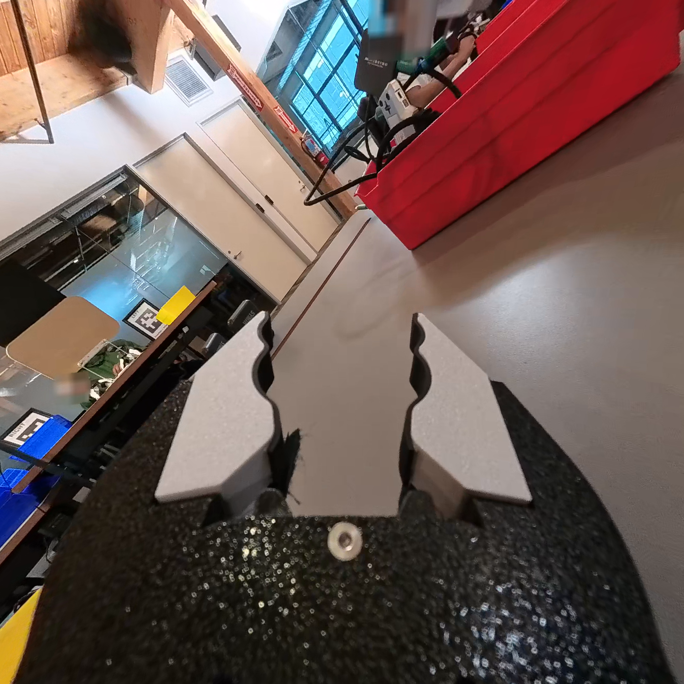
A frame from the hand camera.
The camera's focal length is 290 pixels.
**Does the point at 259,107 lie farther from the camera than the point at 239,204? (Y/N)**
N

**Answer this for the image: the point at 68,470 closer to the camera than the point at 251,119? (Y/N)**
Y

**Which is at less depth: the point at 307,232 or the point at 222,220?**
point at 222,220

**What's the distance between the point at 251,119 and the point at 229,116? I need it in m. Number only.**
0.35

**Where along the depth axis is the point at 229,116, counting from the camera? I need it in m. Number only.**
4.29

**Checking: how far is the point at 239,204 from the point at 68,470? I need it in m. Number only.**
3.99

